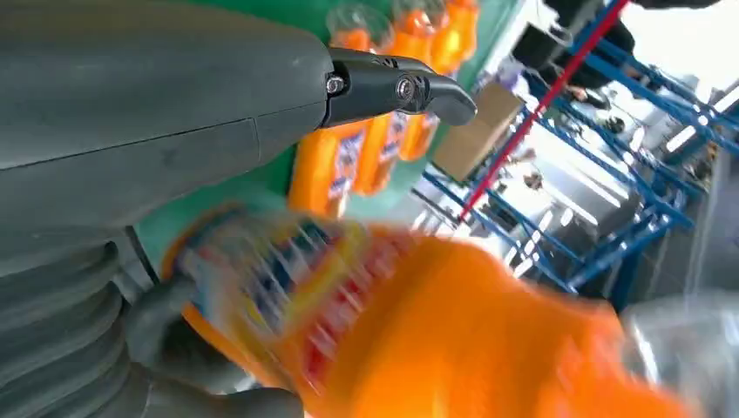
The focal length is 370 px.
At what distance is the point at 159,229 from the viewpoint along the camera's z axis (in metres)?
0.374

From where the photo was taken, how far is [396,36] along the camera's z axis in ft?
1.444

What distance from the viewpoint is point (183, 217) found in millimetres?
391
